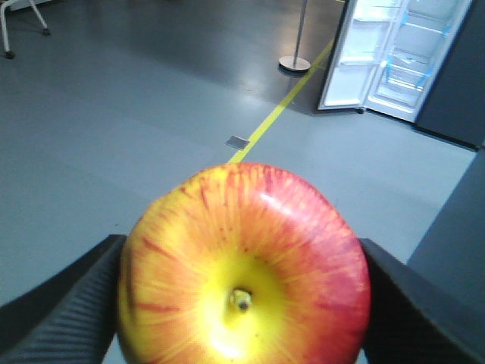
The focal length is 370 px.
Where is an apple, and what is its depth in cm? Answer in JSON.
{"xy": [245, 268], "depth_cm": 10.0}
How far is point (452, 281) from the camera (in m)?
1.04
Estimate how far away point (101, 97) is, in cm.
242.8
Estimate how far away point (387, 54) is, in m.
2.43
